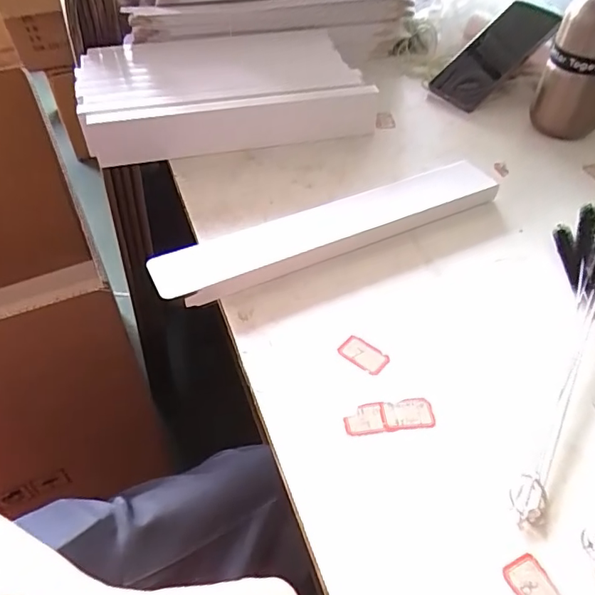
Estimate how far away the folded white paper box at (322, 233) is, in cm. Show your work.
Edge pixels: (155, 288), (494, 182)
True size across the line of sight ~ 32.4 cm
Size in pixels = sqrt((494 - 155)**2 + (288 - 182)**2) = 355 px
Focal length ~ 510 px
Depth = focal length * true size / size in pixels = 510 * 32.4 / 355 = 46.5 cm
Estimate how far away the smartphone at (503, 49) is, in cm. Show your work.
Edge pixels: (448, 102), (547, 6)
True size across the line of sight ~ 16.8 cm
Size in pixels = sqrt((547 - 448)**2 + (102 - 6)**2) = 138 px
Depth = focal length * true size / size in pixels = 510 * 16.8 / 138 = 62.1 cm
